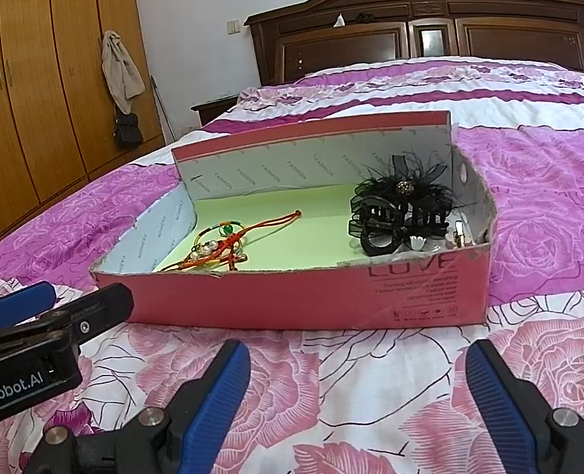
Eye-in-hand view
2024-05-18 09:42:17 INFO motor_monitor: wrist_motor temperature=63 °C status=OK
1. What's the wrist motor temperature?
The wrist motor temperature is 63 °C.
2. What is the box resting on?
Bed
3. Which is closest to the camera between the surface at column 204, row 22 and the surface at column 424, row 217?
The surface at column 424, row 217 is nearer.
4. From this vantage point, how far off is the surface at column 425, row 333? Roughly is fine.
Roughly 181 mm from the viewpoint.
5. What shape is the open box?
Rectangular
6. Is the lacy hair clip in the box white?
No, it's black.
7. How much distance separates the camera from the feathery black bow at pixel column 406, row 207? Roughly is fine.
The depth is 246 mm.
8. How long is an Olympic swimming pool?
50 metres
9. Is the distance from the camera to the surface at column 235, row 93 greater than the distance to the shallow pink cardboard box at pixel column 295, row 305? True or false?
true
